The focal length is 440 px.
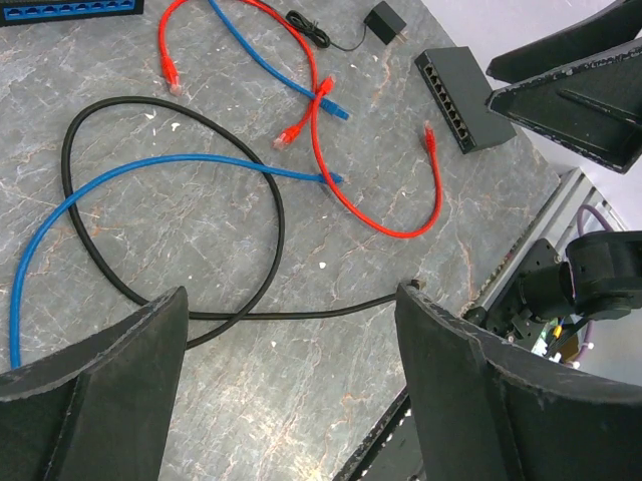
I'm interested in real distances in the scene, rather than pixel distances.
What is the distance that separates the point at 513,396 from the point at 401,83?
599 mm

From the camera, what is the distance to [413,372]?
0.417 ft

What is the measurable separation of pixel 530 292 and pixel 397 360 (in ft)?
0.685

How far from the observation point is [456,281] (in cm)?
53.5

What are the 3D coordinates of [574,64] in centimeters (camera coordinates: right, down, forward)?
(13.2, -9.2, 23.3)

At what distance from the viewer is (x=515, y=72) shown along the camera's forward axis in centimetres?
32.8

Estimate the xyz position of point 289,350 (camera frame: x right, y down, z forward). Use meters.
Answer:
(-0.030, 0.102, 0.403)

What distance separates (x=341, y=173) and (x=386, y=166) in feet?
0.230

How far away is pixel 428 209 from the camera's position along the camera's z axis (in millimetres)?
552

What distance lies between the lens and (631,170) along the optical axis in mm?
711

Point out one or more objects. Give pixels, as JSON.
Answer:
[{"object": "switch", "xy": [67, 10]}]

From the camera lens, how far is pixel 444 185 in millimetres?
582

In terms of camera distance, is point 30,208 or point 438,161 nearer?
point 30,208

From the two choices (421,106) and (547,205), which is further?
(547,205)

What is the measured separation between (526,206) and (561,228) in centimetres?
7.2

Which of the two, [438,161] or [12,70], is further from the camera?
[438,161]

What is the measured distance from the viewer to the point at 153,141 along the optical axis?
408 mm

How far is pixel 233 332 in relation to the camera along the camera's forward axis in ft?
1.259
